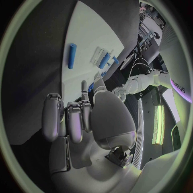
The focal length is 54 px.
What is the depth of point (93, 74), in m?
0.293
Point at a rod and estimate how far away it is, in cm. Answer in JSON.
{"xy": [71, 55], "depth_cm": 9.6}
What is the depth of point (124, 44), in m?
0.256
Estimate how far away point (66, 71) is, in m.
0.138
